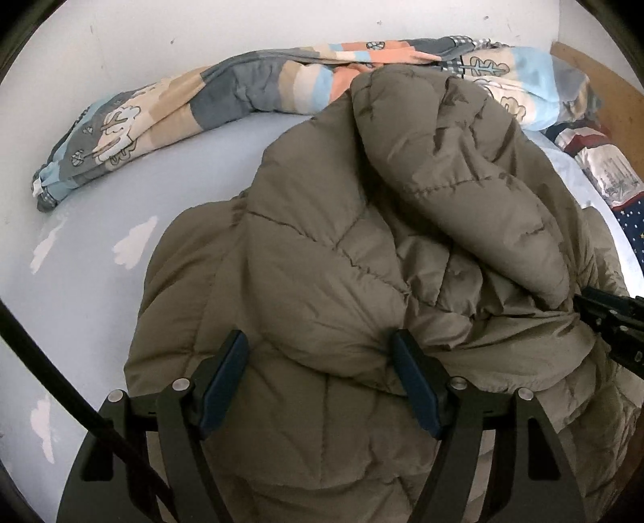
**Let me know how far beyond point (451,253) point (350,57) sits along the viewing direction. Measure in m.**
0.235

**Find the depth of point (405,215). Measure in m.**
0.126

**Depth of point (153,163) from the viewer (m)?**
0.365

